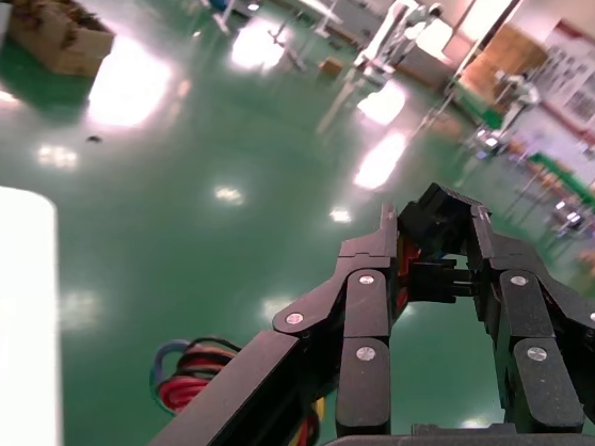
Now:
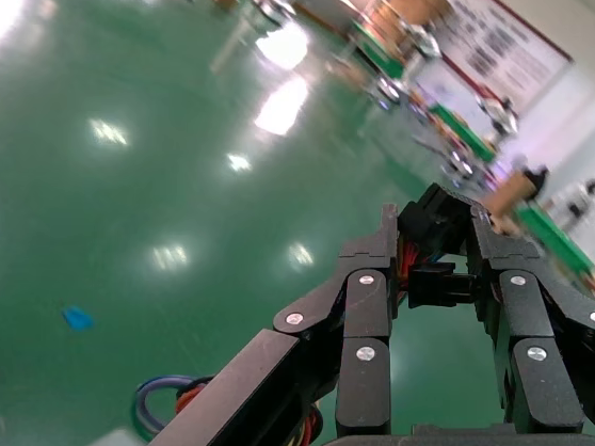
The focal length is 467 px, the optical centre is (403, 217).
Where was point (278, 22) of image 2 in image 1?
[379, 84]
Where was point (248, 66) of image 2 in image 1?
[351, 126]
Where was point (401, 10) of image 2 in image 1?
[497, 61]
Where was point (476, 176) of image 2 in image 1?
[583, 226]
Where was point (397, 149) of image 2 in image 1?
[499, 201]
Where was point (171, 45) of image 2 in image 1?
[284, 113]
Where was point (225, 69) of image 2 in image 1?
[329, 130]
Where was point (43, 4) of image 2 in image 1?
[181, 86]
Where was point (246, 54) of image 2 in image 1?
[349, 115]
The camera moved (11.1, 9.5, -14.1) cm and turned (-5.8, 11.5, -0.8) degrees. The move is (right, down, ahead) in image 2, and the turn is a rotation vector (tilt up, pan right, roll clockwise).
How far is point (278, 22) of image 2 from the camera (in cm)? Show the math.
Match in image 1: (379, 84)
Lens distortion: small
Without the rotation = (379, 84) rotated by (5.8, -11.5, 0.8) degrees = (282, 25)
Disparity in x = 282 - 278 = 4 px, too small to triangulate
Estimated depth ≈ 669.7 cm
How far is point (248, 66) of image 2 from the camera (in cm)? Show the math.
Match in image 1: (351, 126)
Lens distortion: small
Without the rotation = (351, 126) rotated by (5.8, -11.5, 0.8) degrees = (252, 69)
Disparity in x = 252 - 248 = 4 px, too small to triangulate
Estimated depth ≈ 452.0 cm
